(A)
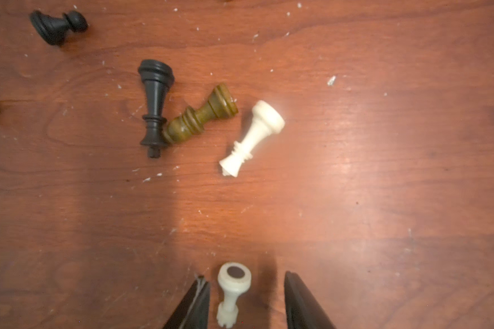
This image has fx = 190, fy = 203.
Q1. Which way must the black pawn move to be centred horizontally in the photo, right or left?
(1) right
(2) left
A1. (1) right

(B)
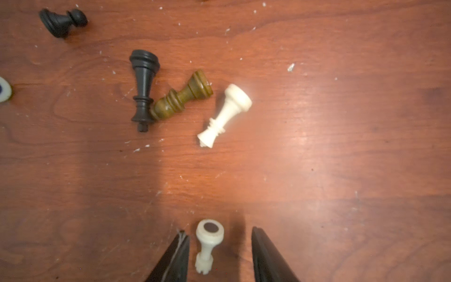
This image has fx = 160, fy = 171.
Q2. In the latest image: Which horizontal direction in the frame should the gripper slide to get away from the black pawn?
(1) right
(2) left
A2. (1) right

